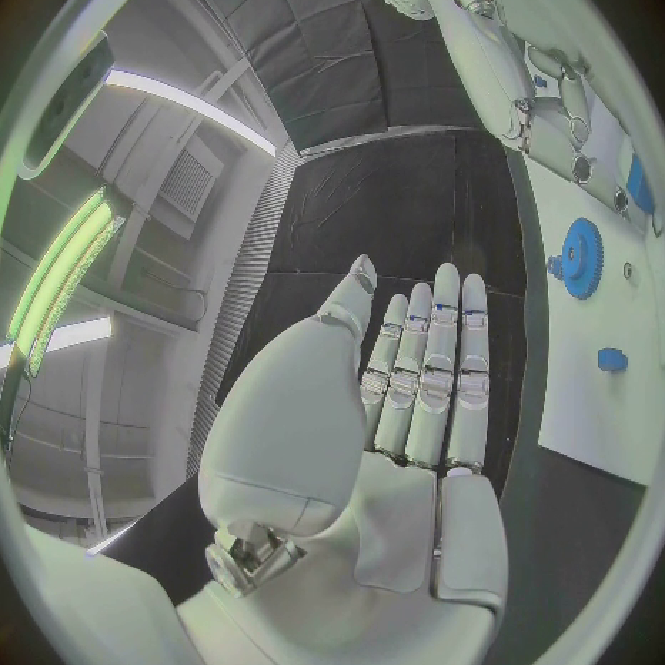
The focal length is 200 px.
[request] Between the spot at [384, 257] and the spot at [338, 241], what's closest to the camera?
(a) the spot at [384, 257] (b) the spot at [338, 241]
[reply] a
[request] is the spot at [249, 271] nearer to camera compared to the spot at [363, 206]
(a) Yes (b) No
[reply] b
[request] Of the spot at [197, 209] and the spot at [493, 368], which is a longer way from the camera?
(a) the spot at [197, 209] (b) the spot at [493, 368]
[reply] a
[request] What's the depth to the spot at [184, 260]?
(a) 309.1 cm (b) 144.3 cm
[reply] b
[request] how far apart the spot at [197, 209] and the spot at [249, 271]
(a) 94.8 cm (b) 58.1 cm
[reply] a
